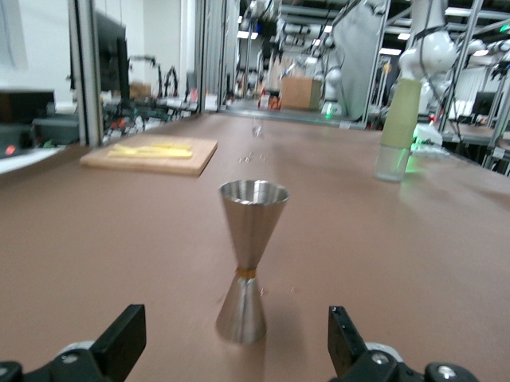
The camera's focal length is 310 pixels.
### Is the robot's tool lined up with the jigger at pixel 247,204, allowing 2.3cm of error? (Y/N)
N

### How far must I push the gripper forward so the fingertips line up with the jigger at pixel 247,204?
24mm

